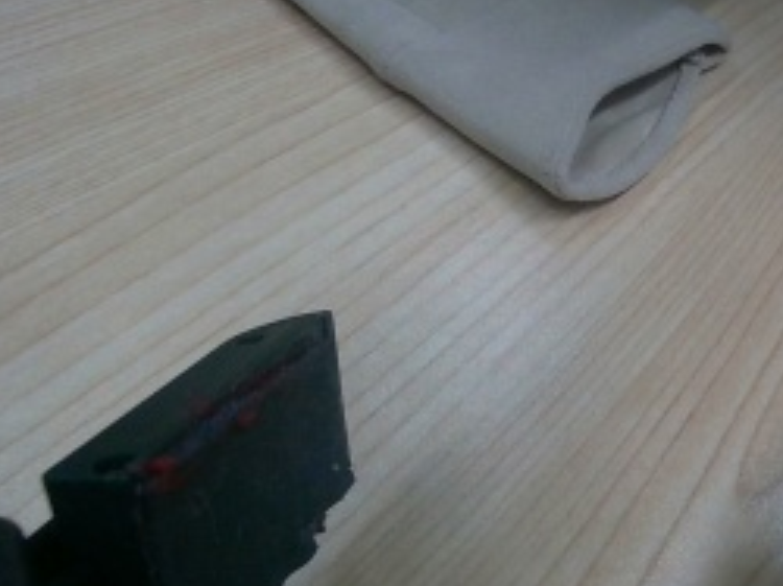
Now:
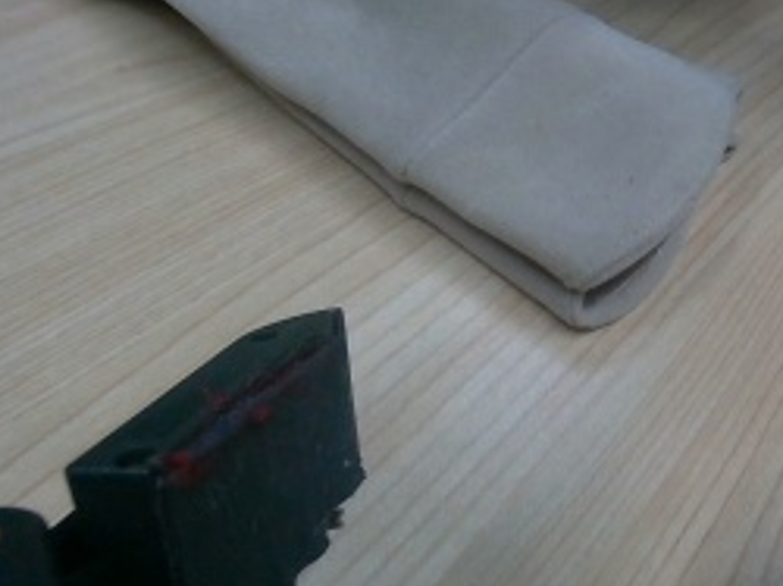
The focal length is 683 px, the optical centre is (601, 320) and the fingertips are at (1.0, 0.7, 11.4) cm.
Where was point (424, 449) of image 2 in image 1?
[401, 320]
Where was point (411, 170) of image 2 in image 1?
[391, 69]
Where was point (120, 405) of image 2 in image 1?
[72, 260]
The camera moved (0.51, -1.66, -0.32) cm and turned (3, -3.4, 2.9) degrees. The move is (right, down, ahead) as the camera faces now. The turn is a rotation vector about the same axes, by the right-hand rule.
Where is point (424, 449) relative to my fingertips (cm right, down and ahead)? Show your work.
Match in image 1: (401, 320)
Lens distortion: small
Corrected for the turn = (401, 320) rotated by (-3, 3.4, -2.9) degrees = (445, 364)
Disparity in y = 364 − 449 = -85 px
Pixels from centre = 364 − 320 = 44 px
Depth = (focal length × move down − pixels from centre × move ahead) ÷ disparity = (683 × (-1.66) − 44 × (-0.32)) ÷ (-85) = (-1133.78 − (-14.08)) ÷ (-85) = -1119.7 ÷ (-85) = 13.2 cm
Right of the camera = (x − centre x) × depth ÷ focal length = (424 − 601) × 13.2 ÷ 683 = -3.4 cm
Down from the camera = (y − centre y) × depth ÷ focal length = (449 − 320) × 13.2 ÷ 683 = 2.5 cm
From the fingertips = (right, down, depth) − fingertips = (-3.4, 2.5, 13.2) − (1.0, 0.7, 11.4) = (-4.4, 1.8, 1.8) cm
If I closed now, would that point be between the fingertips? no
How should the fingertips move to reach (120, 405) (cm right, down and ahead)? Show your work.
Match in image 1: (72, 260)
Lens distortion: small
Corrected for the turn = (72, 260) rotated by (-3, 3.4, -2.9) degrees = (134, 322)
Disparity in y = 322 − 405 = -83 px
Pixels from centre = 322 − 320 = 2 px
Depth = (focal length × move down − pixels from centre × move ahead) ÷ disparity = (683 × (-1.66) − 2 × (-0.32)) ÷ (-83) = (-1133.78 − (-0.64)) ÷ (-83) = -1133.14 ÷ (-83) = 13.7 cm
Right of the camera = (x − centre x) × depth ÷ focal length = (120 − 601) × 13.7 ÷ 683 = -9.6 cm
Down from the camera = (y − centre y) × depth ÷ focal length = (405 − 320) × 13.7 ÷ 683 = 1.7 cm
From the fingertips = (right, down, depth) − fingertips = (-9.6, 1.7, 13.7) − (1.0, 0.7, 11.4) = (-10.6, 1.0, 2.3) cm
If I closed now, would that point be between the fingertips? no
